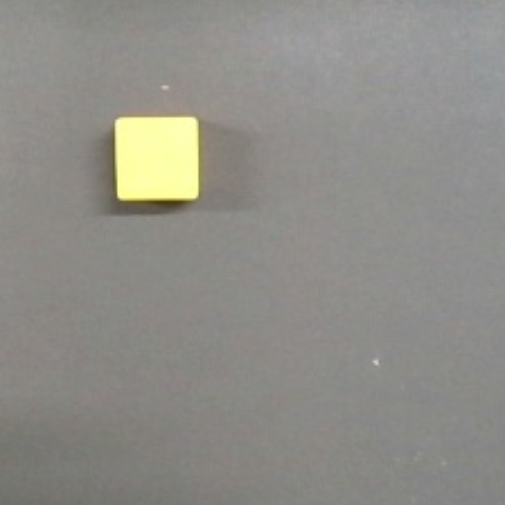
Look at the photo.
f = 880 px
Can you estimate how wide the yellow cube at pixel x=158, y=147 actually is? 5.0 centimeters
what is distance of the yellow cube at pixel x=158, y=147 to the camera 53.6 centimeters
